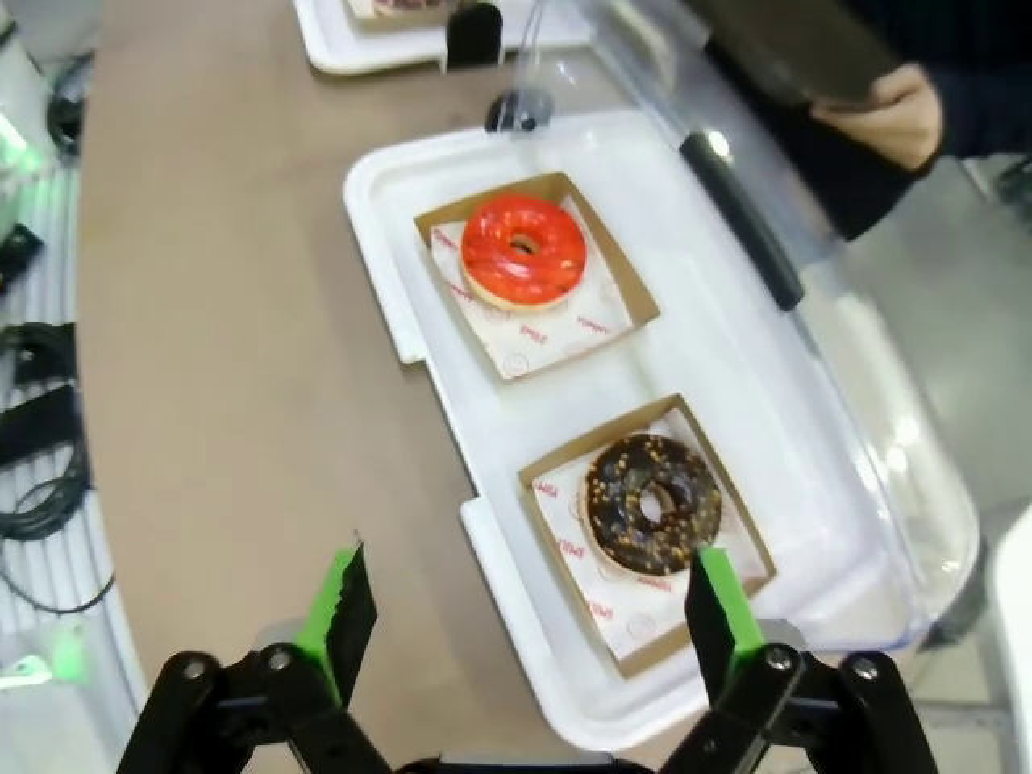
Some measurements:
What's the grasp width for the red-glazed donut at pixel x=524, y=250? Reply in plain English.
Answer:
The red-glazed donut at pixel x=524, y=250 is roughly 3.5 in across.
